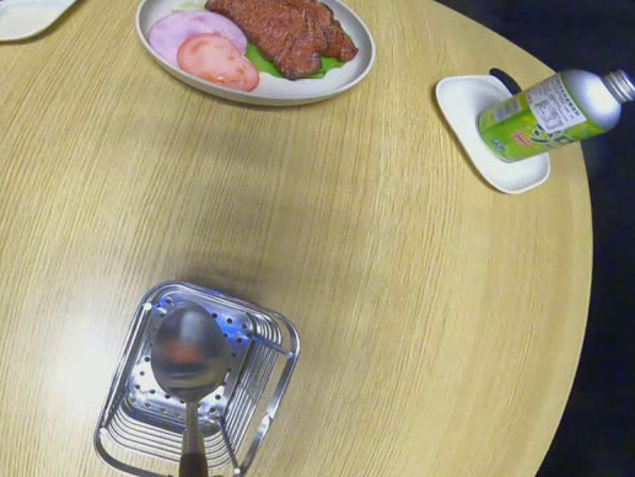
When the spot at pixel (388, 239) and the spot at pixel (102, 164) are compared by distance to the camera, the closer is the spot at pixel (102, 164).
Taking depth into account, the spot at pixel (365, 132) and the spot at pixel (306, 41) are 9.7 cm apart.
The spot at pixel (388, 239) lies at a distance from the spot at pixel (410, 364) of about 10.9 cm.
Of the spot at pixel (410, 364) and the spot at pixel (106, 155), the one in front from the camera's view is the spot at pixel (106, 155).
From where the picture was taken, the spot at pixel (365, 132) is about 32.1 cm away.
The range from the camera to the spot at pixel (183, 157) is 27.0 cm.
The range from the camera to the spot at pixel (306, 41) is 29.2 cm.
The spot at pixel (106, 155) and the spot at pixel (102, 164) are 0.8 cm apart.
